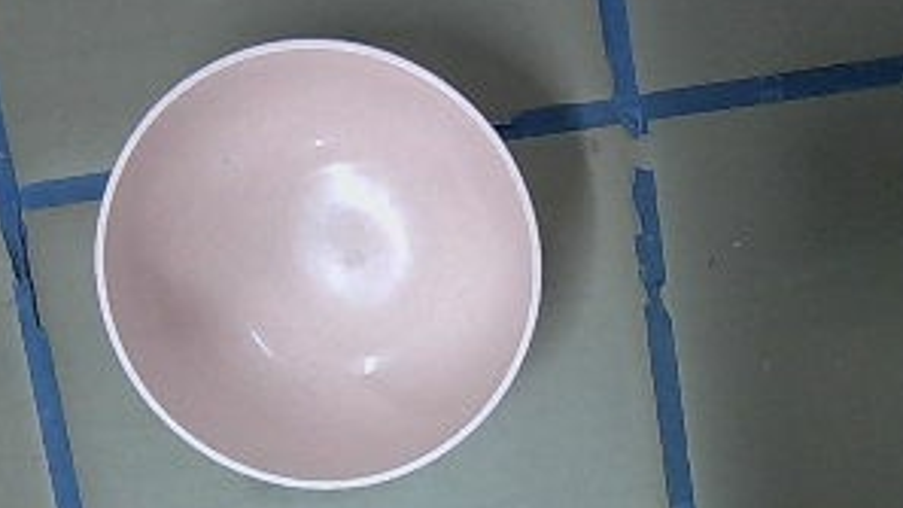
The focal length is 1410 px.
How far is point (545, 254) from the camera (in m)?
0.532
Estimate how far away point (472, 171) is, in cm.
49.0
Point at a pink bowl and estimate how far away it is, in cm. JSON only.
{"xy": [317, 260], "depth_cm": 52.7}
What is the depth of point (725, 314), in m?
0.534
